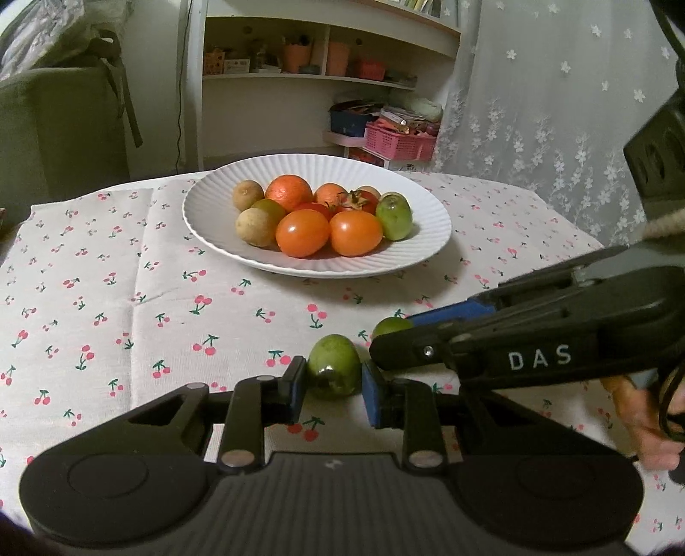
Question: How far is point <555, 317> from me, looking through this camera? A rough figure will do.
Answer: around 3 inches

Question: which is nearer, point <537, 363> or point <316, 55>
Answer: point <537, 363>

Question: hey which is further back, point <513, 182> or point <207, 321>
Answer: point <513, 182>

